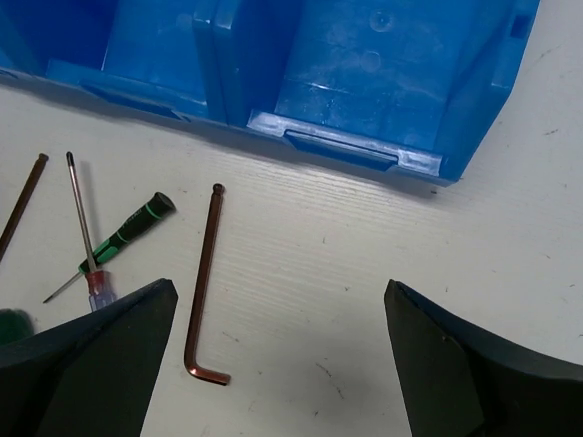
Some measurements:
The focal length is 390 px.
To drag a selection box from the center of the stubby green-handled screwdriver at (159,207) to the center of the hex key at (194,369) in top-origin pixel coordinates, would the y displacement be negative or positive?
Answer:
Positive.
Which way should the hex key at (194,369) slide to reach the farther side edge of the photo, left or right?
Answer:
Right.
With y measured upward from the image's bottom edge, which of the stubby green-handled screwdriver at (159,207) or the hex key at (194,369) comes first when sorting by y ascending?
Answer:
The hex key.
